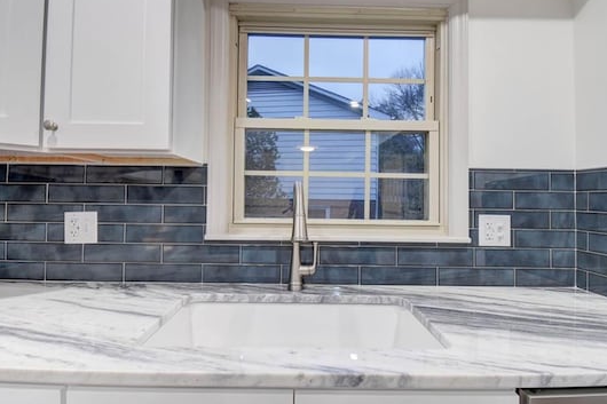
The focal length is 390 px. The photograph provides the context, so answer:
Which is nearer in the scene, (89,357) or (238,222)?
(89,357)

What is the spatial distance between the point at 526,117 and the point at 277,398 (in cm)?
133

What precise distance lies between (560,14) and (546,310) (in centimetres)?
111

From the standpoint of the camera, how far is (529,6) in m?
1.47

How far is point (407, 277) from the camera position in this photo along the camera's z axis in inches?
57.6

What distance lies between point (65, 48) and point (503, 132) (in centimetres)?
150

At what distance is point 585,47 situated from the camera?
1.40 meters

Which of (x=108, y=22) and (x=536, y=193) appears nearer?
(x=108, y=22)

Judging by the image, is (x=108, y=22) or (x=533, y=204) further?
(x=533, y=204)

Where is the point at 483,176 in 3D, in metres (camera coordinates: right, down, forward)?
(0.68, -0.10, 1.46)

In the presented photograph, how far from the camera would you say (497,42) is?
4.80ft

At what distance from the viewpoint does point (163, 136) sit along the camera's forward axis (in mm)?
1126

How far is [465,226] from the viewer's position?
1460mm

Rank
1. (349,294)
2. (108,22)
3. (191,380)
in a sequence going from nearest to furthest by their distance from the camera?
(191,380) → (108,22) → (349,294)

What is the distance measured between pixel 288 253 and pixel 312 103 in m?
0.62

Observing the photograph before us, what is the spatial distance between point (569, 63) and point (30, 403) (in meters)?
1.93

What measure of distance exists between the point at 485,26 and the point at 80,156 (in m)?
1.51

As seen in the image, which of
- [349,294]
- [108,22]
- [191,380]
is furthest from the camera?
[349,294]

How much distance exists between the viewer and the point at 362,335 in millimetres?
1294

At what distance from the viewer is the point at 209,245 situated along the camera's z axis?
1456 mm

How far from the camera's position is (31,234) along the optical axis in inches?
57.4

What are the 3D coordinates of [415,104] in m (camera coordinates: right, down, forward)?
(0.46, -0.40, 1.60)

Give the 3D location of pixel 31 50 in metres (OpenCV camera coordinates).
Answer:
(-0.78, -0.43, 1.10)
